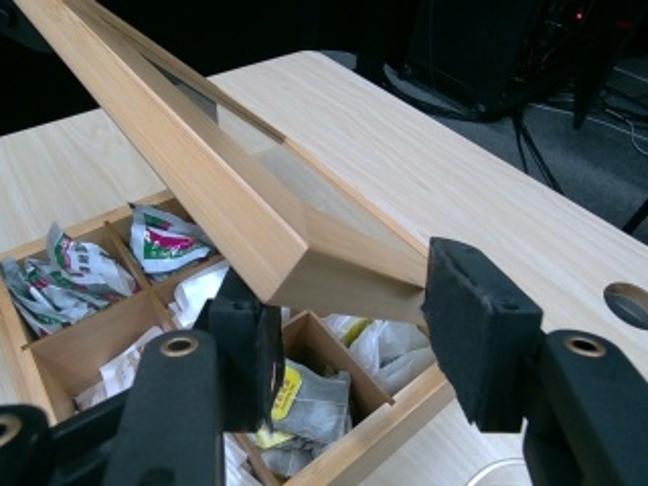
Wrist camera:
**Question:** Estimate how far from the lens the spot at 92,438 is. Use mm. Return JSON.
**Answer:** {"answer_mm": 62}

**Question:** Estimate how far from the lens the spot at 239,460 is. Use mm. Return JSON.
**Answer:** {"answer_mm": 212}

**Question:** Estimate how far from the lens the spot at 241,420 is. Use mm. Return JSON.
**Answer:** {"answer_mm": 77}

**Question:** Estimate how far from the lens the spot at 440,337 is. Use mm. Return JSON.
**Answer:** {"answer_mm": 93}

**Question:** Estimate how far from the lens the spot at 598,333 is. Use mm. Return JSON.
**Answer:** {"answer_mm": 357}

**Question:** Estimate how far from the lens the spot at 442,43 is. Use mm. Return JSON.
**Answer:** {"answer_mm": 1661}

**Question:** How far from the spot at 598,333 is the spot at 440,337 (mm)? Return JSON.
**Answer:** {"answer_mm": 333}

**Question:** What is the depth value of the spot at 241,304 (mm)? Return JSON.
**Answer:** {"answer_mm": 73}

